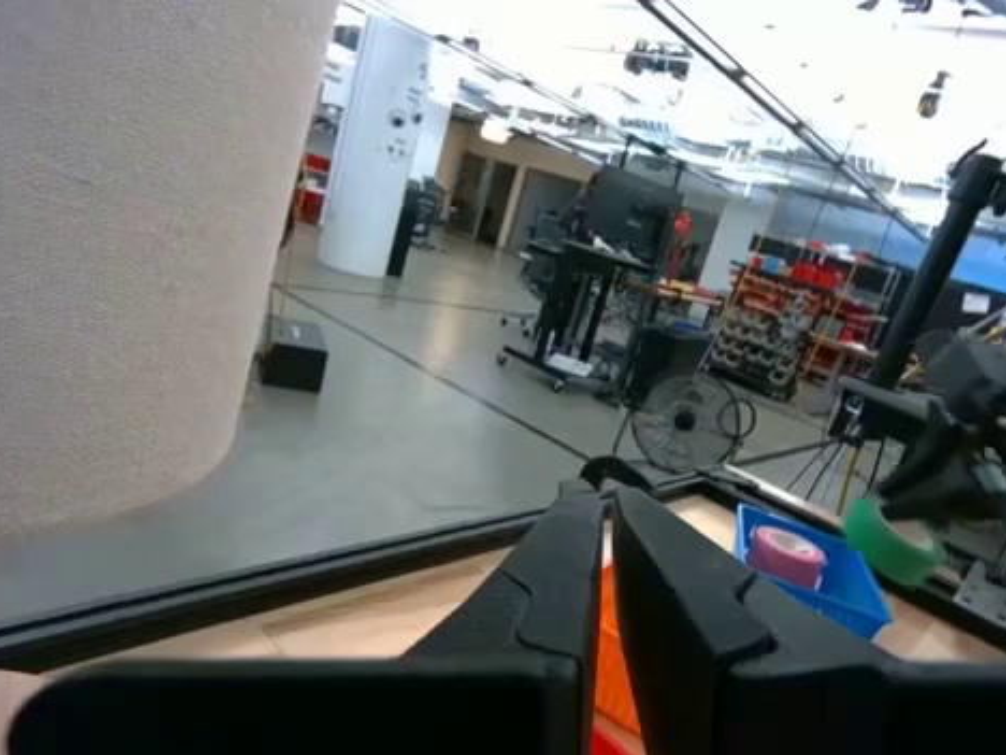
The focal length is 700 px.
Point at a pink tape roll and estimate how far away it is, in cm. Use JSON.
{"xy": [783, 556], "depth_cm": 57.7}
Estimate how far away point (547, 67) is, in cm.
449.9
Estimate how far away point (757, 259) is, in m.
4.248
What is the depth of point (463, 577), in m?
0.496
